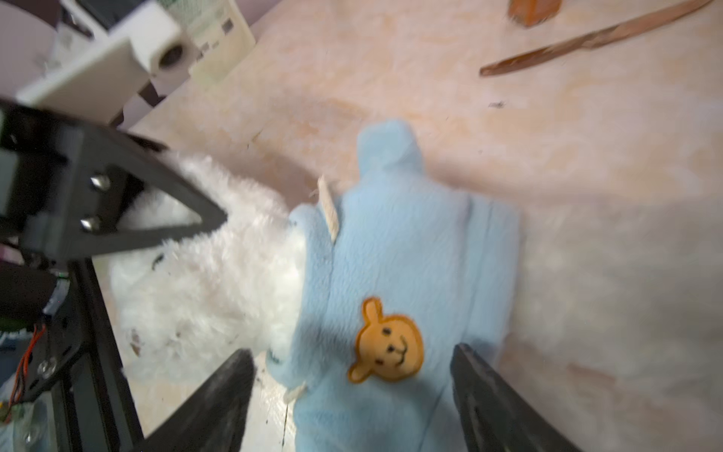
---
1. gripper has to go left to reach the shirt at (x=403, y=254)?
nope
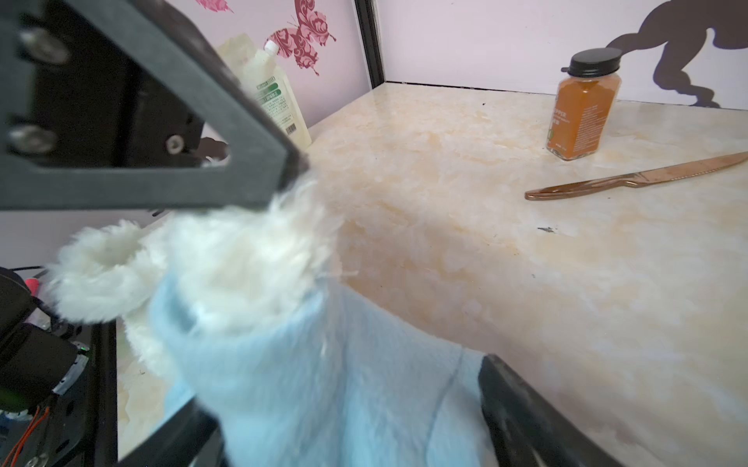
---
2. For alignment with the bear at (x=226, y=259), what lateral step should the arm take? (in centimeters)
left 3.1
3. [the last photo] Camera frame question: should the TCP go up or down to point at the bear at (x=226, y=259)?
up
